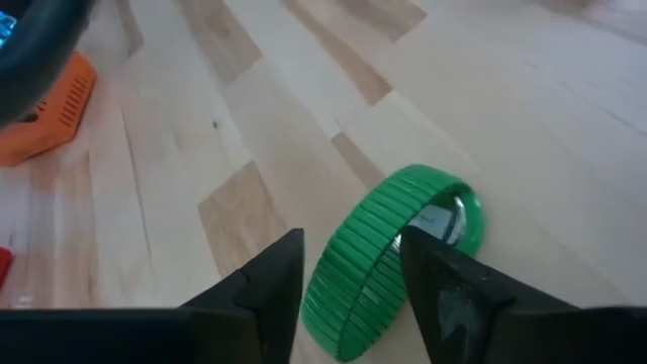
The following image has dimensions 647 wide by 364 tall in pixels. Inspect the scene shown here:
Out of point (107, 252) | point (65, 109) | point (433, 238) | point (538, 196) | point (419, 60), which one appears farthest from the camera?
point (65, 109)

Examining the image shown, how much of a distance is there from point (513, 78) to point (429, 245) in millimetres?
104

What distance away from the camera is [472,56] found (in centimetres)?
16.1

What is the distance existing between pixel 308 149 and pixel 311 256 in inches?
2.38

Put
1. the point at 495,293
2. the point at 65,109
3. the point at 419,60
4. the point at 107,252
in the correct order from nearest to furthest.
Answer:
the point at 495,293 < the point at 419,60 < the point at 107,252 < the point at 65,109

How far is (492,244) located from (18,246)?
367 mm

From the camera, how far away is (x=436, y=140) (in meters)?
0.151

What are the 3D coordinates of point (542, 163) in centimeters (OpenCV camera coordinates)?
(8.5, -0.9, 12.8)

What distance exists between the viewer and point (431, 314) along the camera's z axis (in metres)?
0.083

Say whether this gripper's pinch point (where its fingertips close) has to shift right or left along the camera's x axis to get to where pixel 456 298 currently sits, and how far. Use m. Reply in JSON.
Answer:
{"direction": "right", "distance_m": 0.018}

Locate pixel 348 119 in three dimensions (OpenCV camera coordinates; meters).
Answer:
(0.012, -0.036, 0.179)

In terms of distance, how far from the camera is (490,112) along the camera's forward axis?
0.145 metres

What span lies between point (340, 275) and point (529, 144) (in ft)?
0.315

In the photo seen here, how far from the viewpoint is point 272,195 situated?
0.181 metres

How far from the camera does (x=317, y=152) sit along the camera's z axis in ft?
0.587

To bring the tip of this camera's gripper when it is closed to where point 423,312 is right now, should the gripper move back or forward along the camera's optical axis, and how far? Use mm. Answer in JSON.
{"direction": "back", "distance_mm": 22}

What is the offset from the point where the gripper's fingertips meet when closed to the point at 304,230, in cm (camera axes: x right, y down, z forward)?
(-2.1, 0.3, 5.3)

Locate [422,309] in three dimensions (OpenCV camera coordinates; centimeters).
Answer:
(2.6, 3.4, 8.8)

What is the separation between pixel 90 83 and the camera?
0.335 metres

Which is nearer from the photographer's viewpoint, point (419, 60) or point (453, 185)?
point (453, 185)

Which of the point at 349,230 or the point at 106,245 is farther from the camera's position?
the point at 106,245

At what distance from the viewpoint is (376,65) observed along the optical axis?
186mm

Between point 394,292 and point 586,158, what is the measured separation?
89 mm

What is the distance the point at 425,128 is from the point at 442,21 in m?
0.068

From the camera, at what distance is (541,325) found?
0.047 meters

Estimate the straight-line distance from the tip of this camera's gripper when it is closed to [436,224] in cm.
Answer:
3.5

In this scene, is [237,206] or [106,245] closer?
[237,206]
